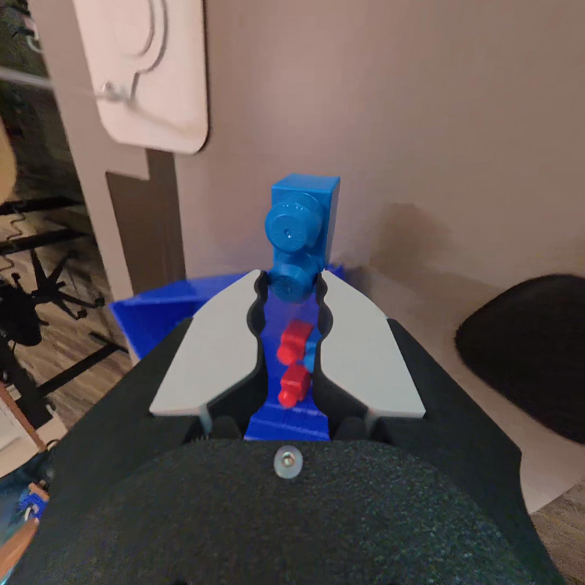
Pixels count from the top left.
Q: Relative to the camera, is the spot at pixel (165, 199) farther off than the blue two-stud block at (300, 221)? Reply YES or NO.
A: YES.
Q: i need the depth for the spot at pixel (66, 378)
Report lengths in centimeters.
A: 184.7 cm.
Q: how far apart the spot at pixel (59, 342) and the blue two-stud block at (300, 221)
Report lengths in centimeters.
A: 364.2 cm.
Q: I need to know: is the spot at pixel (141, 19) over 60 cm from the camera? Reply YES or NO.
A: NO.
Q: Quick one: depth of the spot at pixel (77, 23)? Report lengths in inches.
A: 10.9 in.
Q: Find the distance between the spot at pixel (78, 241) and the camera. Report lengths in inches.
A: 66.6 in.
